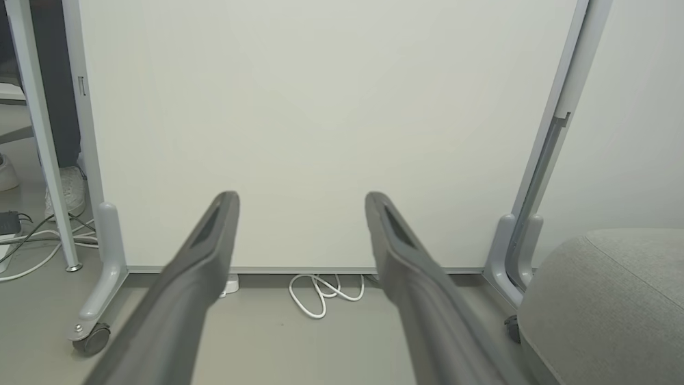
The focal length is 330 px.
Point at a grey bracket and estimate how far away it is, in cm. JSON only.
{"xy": [113, 272], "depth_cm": 75.9}
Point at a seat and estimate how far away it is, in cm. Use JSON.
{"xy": [633, 314], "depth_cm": 43.6}
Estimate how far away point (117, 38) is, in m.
0.61
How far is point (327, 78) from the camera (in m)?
0.67
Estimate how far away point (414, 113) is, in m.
0.72
